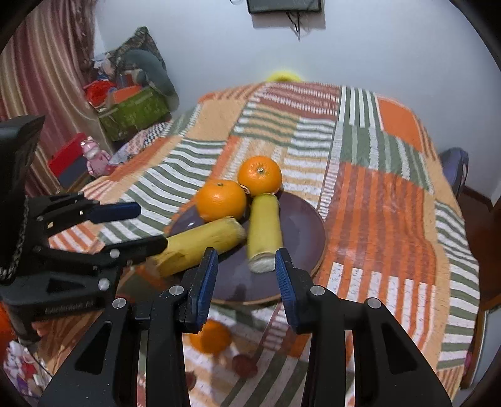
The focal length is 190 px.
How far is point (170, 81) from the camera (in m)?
1.17
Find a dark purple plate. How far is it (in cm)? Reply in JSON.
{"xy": [303, 232], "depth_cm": 22.2}
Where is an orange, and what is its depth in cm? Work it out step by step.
Location: (260, 175)
Edges: (237, 179), (280, 172)
Size in the image = √((280 - 237)² + (179 - 172)²) = 44 px
Physical size ≈ 5.9 cm
Depth = focal length × physical size / size in the image = 190 × 5.9 / 44 = 25.5 cm
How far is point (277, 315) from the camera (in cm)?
16.6
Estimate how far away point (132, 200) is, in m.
0.31
